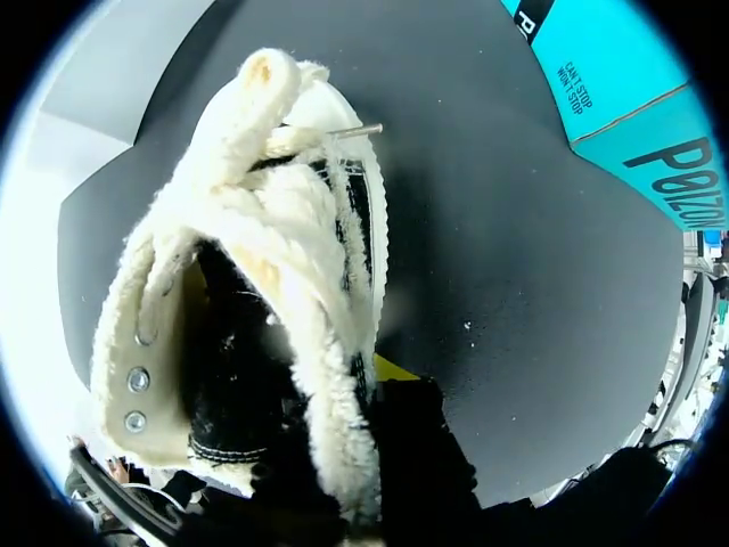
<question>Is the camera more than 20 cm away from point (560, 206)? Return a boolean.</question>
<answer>False</answer>
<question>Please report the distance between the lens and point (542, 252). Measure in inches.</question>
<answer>4.7 in</answer>
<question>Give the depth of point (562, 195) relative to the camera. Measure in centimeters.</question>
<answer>11.7 cm</answer>
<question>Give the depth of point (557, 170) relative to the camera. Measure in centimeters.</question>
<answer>11.6 cm</answer>
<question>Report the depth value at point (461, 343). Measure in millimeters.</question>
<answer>126 mm</answer>
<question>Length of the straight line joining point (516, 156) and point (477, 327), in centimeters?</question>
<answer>11.0 cm</answer>
